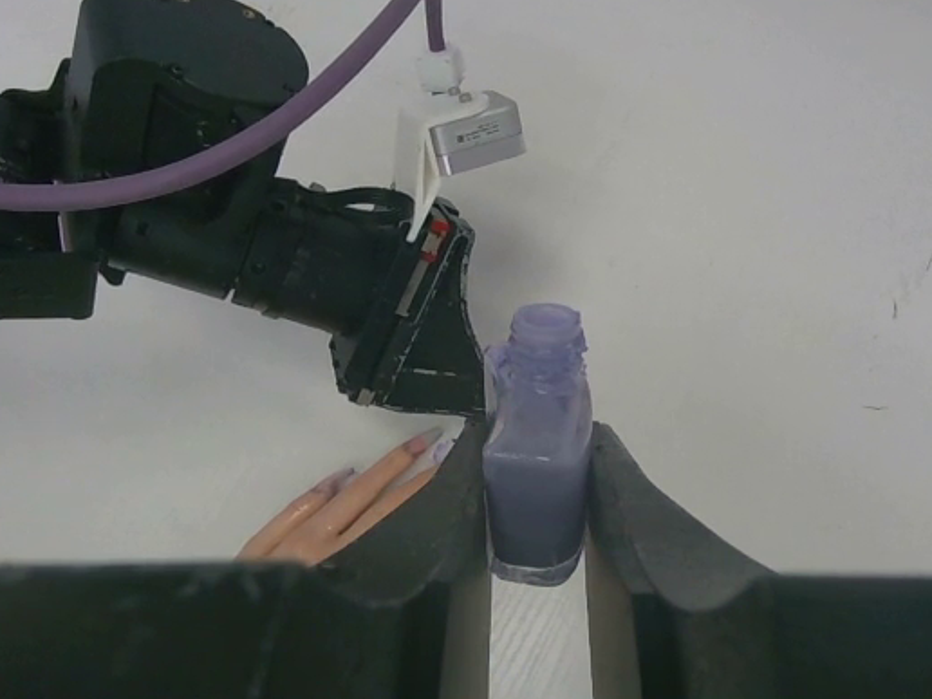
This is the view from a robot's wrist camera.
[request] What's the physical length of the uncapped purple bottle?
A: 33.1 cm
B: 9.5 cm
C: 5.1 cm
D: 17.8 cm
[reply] C: 5.1 cm
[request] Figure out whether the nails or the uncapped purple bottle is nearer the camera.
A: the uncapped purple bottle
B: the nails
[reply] A: the uncapped purple bottle
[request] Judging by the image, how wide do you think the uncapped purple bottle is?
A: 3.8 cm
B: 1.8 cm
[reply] B: 1.8 cm
